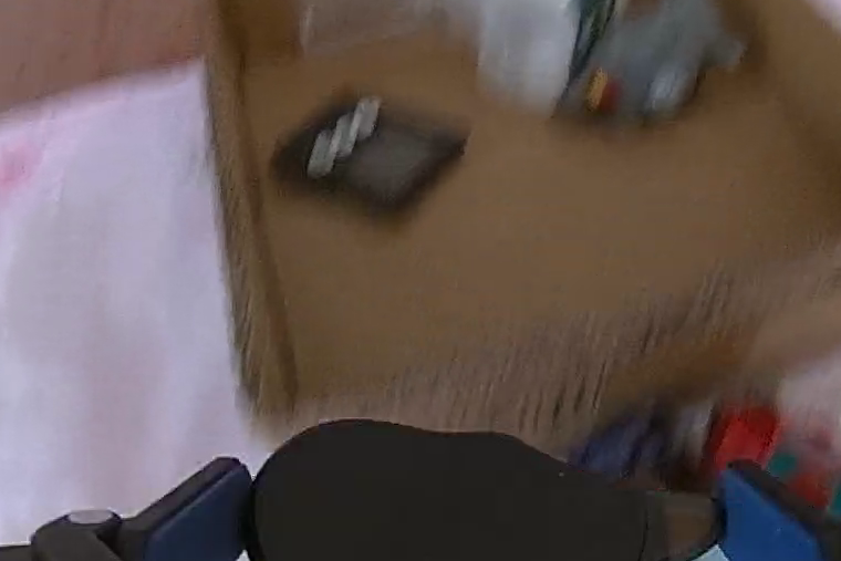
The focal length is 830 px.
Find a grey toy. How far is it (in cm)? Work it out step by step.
Location: (646, 69)
Opposite edges: (615, 22), (678, 111)
Size in pixels = √((678 − 615)² + (111 − 22)²) = 109 px
Actual size ≈ 4.5 cm
Depth = focal length × actual size ÷ size in pixels = 830 × 4.5 ÷ 109 = 34.3 cm
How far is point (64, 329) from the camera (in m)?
0.307
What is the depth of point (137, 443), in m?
0.278
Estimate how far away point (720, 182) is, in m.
0.336
